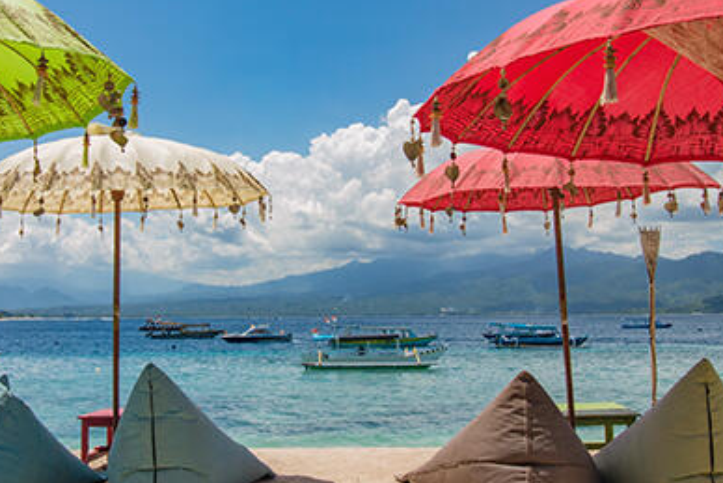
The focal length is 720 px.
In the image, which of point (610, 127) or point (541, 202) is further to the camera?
point (541, 202)

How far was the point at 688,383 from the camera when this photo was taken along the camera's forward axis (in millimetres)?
5149

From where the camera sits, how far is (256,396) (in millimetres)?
25214

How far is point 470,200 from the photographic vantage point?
746 centimetres

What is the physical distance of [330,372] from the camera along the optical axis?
3074cm

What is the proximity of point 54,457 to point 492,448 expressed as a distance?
3.45 meters

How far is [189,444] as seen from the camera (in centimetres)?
550

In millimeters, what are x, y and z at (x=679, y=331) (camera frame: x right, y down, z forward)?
(35244, 10013, 81398)

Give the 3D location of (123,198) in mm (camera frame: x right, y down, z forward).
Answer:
(-2552, -456, 7573)

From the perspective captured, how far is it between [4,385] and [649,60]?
5334 millimetres

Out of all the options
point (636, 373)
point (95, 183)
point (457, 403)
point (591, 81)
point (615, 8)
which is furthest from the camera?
point (636, 373)

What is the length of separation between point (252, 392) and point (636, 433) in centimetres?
2235

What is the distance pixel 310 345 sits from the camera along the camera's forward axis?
5499cm

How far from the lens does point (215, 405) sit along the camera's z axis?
23.3 m

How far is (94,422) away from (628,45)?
608 cm

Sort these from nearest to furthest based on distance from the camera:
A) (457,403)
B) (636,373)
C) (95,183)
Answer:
1. (95,183)
2. (457,403)
3. (636,373)

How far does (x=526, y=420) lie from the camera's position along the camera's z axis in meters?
5.12

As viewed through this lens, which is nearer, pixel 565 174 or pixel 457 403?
pixel 565 174

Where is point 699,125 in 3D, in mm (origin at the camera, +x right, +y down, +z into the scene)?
(2288, -781, 4989)

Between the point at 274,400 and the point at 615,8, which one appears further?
the point at 274,400

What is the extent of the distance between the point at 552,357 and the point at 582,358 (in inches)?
76.0

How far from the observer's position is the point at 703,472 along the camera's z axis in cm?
508

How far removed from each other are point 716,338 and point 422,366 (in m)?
44.6
